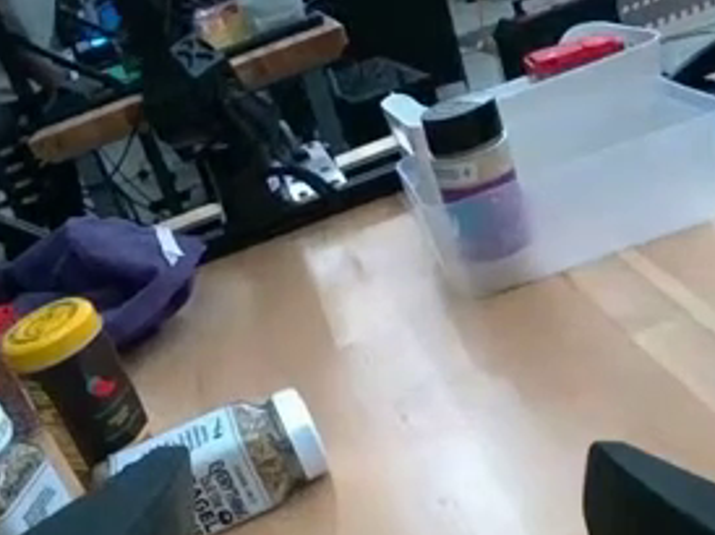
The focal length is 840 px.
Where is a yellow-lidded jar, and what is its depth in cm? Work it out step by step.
Position in the image: (58, 348)
Edges: (35, 405), (115, 356)
Span in pixels = sqrt((115 - 35)^2 + (405 - 356)^2) = 94 px
True span ≈ 4.6 cm
Depth = focal length * true span / span in pixels = 840 * 4.6 / 94 = 41.1 cm
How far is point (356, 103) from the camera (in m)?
2.570
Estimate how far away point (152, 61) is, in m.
0.682
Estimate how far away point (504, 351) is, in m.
0.468
